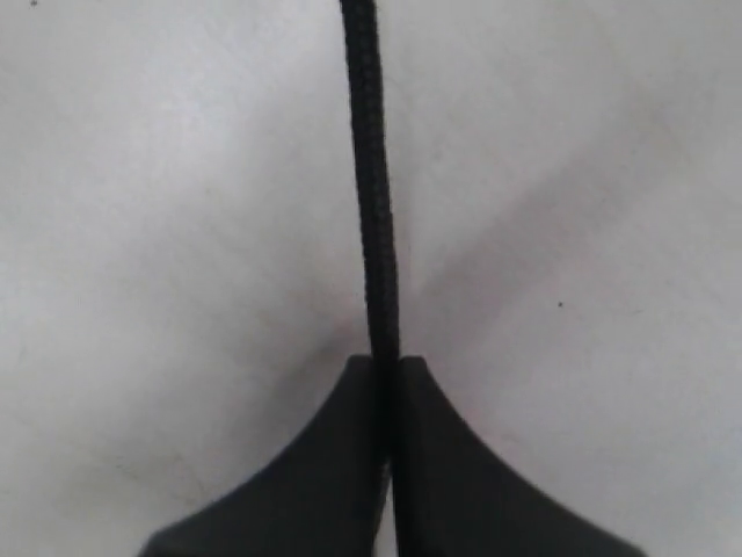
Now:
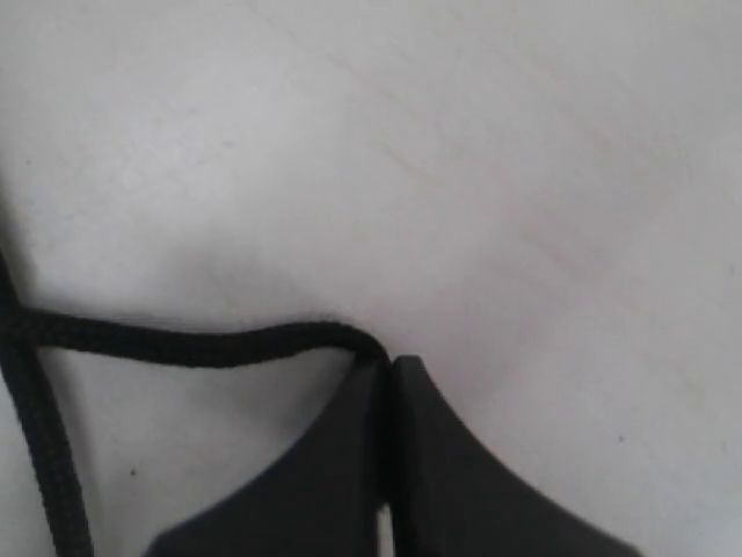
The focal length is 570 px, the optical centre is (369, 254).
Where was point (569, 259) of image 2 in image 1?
out of view
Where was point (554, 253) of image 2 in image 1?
out of view
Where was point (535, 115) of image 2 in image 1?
out of view
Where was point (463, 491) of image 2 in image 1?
on the gripper
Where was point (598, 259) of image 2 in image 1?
out of view
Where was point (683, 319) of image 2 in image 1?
out of view
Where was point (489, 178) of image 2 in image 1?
out of view
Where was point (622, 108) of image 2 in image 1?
out of view
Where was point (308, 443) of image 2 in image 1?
on the gripper
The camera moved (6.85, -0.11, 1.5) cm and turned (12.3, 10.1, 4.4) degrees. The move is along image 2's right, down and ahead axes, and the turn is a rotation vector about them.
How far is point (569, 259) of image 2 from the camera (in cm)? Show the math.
In image 1: out of view, so can't triangulate
Depth by eye ≈ 13.4 cm
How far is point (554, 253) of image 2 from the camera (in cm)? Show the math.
In image 1: out of view, so can't triangulate
Depth by eye ≈ 13.3 cm
